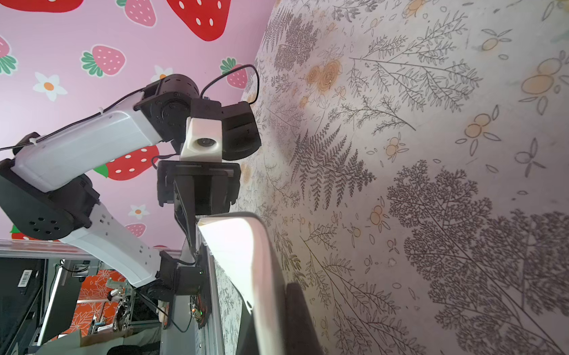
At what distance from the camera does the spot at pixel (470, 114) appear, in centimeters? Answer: 16 cm or so.
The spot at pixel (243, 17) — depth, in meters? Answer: 0.61 m, roughly.
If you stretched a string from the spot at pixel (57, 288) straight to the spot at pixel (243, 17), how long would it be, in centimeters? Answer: Just about 113 cm.
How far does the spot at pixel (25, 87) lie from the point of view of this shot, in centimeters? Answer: Close to 52 cm.
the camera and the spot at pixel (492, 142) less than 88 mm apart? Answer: Nope
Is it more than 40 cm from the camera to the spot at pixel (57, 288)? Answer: Yep
